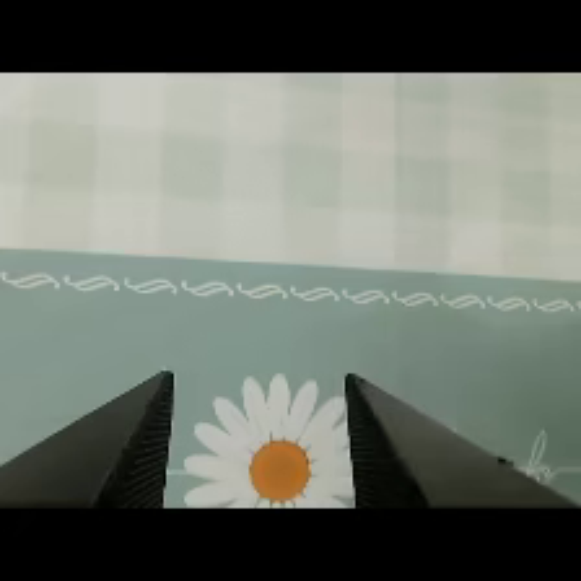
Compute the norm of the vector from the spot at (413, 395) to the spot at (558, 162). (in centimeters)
20.1 cm

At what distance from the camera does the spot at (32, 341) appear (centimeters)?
36.2 cm

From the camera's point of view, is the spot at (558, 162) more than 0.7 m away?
no

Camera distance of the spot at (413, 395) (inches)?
16.1 in

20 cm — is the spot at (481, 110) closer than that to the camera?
no

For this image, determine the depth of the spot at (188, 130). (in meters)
0.392 m

